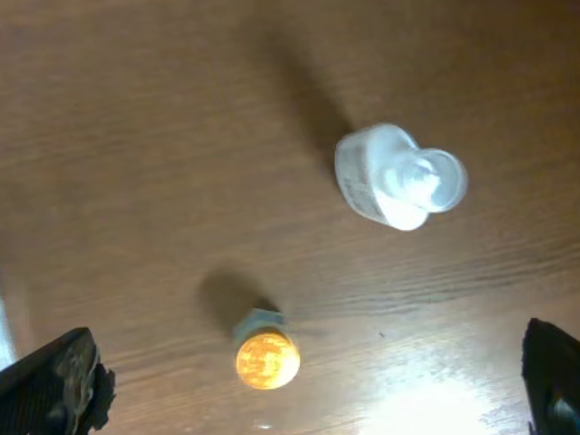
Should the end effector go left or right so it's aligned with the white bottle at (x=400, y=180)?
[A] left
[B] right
B
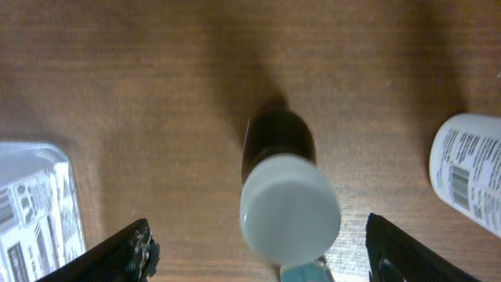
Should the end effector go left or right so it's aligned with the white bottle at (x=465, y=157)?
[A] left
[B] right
B
